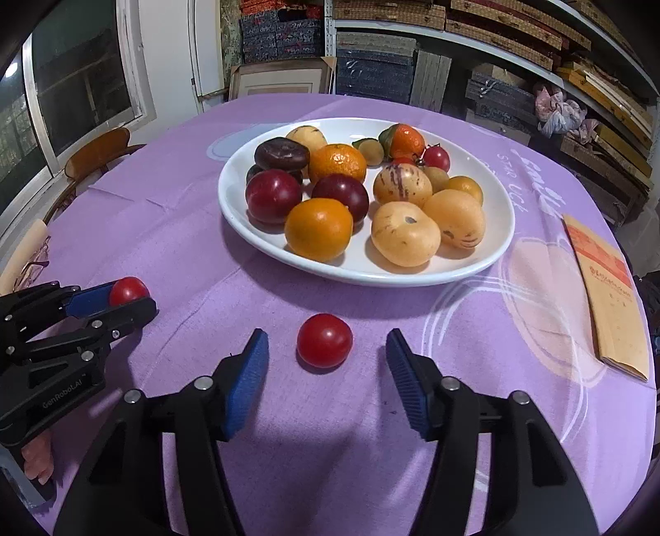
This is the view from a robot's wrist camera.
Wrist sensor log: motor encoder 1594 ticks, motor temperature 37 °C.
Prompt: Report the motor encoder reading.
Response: 1594 ticks

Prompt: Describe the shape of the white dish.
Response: The dish is a shallow, rounded oval.

Prompt: Can you tell how far the point at (397, 422) is from the camera?
Response: 10.8 centimeters.

Prompt: how far past the small tomato at (324, 339) is the point at (207, 274), depth-wise
Response: 5.1 centimeters.

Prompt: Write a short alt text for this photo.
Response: Robot grippers work at a purple-covered table with a white dish of assorted fruit and small red tomatoes.

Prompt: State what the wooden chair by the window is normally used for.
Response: It is normally used for sitting on.

